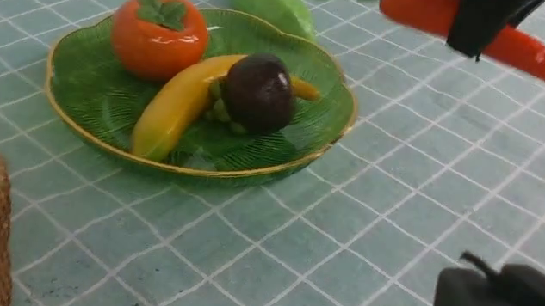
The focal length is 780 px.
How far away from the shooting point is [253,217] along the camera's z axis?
55.2cm

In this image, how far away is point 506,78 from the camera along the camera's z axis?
2.548ft

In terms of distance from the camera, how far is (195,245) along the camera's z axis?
523mm

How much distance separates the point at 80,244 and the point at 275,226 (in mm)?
136

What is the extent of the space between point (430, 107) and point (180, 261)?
1.004 feet

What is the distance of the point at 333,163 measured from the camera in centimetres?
61.7

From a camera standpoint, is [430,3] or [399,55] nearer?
[430,3]

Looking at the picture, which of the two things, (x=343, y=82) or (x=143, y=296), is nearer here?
(x=143, y=296)

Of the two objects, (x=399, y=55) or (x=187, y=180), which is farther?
(x=399, y=55)

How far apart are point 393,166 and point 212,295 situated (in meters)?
0.206

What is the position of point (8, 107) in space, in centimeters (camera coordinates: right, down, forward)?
(-21.2, -3.7, 60.5)

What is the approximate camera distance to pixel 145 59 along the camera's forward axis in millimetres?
611

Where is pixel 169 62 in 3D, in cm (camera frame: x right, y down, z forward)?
(-8.2, -7.2, 61.3)

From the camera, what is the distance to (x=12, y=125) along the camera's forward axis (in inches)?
23.14

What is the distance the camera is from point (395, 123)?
0.681 metres

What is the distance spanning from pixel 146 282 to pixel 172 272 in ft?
0.063

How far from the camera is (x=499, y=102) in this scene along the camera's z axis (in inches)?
29.02

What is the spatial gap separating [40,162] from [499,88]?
17.26 inches

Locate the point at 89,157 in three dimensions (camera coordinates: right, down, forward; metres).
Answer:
(-0.137, 0.004, 0.570)

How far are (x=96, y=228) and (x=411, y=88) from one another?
1.139 feet

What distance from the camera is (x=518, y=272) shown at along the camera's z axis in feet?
0.378
